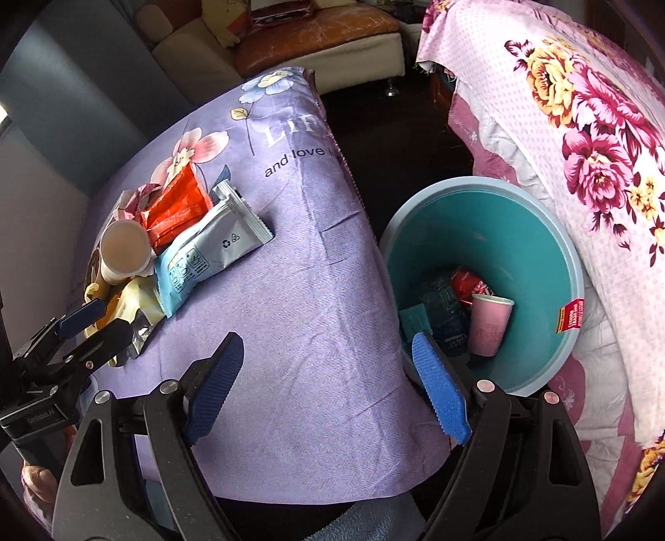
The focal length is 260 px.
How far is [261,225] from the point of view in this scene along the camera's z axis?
214mm

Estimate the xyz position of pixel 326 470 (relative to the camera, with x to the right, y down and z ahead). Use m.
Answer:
(-0.001, 0.141, 0.137)

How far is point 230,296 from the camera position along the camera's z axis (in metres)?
0.21

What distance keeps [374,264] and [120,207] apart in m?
0.35

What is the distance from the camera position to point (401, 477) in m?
0.13

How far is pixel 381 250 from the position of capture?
24.5cm

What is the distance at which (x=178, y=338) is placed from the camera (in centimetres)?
20.7

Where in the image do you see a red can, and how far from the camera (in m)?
(469, 286), 0.373 m

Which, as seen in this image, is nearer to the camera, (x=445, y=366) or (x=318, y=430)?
(x=445, y=366)

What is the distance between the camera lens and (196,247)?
19.5 centimetres

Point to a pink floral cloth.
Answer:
(582, 145)

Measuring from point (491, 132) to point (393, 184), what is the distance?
464 millimetres

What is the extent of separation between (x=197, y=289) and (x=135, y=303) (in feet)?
0.26

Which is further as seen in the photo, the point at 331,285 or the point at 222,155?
the point at 222,155

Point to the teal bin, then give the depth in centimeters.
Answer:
(498, 249), 30.9 centimeters

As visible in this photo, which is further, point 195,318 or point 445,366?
point 195,318

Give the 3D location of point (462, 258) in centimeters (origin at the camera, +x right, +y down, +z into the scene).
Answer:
(21.7, -1.6, 37.2)

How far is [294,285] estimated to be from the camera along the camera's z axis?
19.4 cm

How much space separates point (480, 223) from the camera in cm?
29.1

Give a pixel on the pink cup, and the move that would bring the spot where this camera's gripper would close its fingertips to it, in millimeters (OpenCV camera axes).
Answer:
(488, 328), offset (233, 51, 183)

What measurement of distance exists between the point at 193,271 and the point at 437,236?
0.29m
